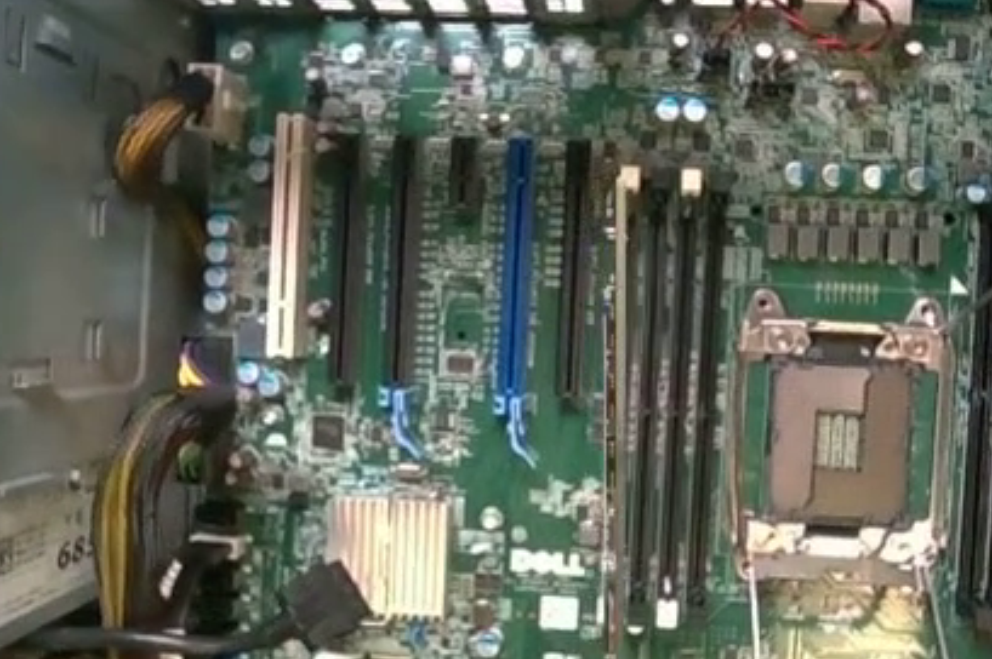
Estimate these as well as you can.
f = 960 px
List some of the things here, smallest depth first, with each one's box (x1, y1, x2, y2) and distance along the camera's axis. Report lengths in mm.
black cable connector: [172, 70, 216, 114], 294 mm
black cable connector: [29, 562, 371, 659], 298 mm
blue expansion slot: [492, 136, 536, 468], 334 mm
black memory slot: [558, 141, 594, 405], 336 mm
black memory slot: [657, 194, 701, 598], 336 mm
black expansion slot: [449, 136, 483, 220], 338 mm
black memory slot: [383, 136, 422, 388], 339 mm
black memory slot: [628, 184, 667, 606], 339 mm
black memory slot: [684, 191, 728, 611], 340 mm
black memory slot: [330, 136, 366, 388], 341 mm

